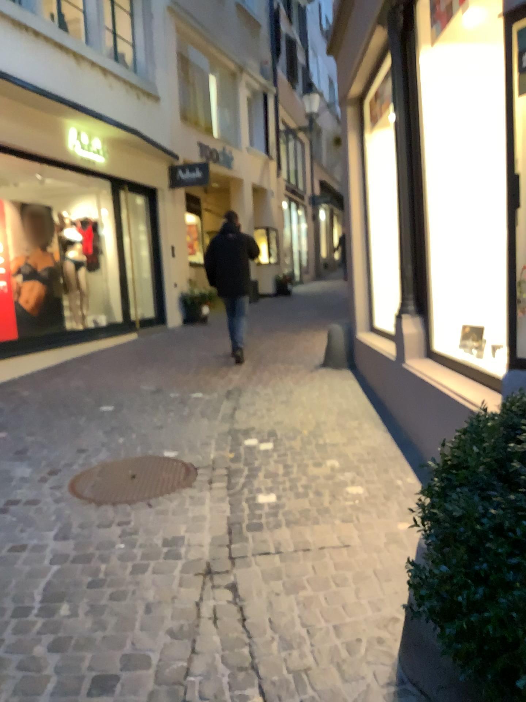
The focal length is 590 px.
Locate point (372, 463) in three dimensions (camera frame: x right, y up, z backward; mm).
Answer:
(650, -704, -3443)

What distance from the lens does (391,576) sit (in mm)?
2256

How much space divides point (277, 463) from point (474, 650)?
8.73 ft

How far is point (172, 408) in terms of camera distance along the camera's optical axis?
15.9 feet

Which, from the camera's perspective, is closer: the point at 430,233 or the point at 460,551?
the point at 460,551

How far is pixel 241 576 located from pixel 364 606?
0.53 meters

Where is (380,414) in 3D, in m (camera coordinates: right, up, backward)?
(0.88, -0.52, -4.33)

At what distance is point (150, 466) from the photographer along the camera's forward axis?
11.9ft

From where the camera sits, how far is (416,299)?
12.4 ft

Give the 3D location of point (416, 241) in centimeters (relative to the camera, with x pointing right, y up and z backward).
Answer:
(98, 65, -372)

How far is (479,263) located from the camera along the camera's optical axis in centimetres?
364

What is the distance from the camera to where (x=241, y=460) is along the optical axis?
3.68 metres

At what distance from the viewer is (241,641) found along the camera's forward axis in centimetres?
198

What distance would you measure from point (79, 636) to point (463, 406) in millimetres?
1925

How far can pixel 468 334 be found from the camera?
11.6ft

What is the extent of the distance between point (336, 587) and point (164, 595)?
661 mm

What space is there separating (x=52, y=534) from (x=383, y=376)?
264cm

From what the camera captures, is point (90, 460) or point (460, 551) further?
point (90, 460)

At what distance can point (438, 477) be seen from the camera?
1.10m

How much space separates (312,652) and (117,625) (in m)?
0.69
